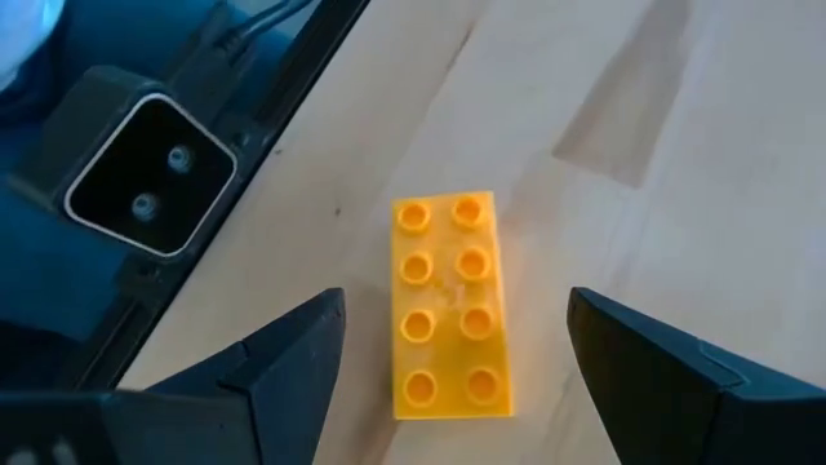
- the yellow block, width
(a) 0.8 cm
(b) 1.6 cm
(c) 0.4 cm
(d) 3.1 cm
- d
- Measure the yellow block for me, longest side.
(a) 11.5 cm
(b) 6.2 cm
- b
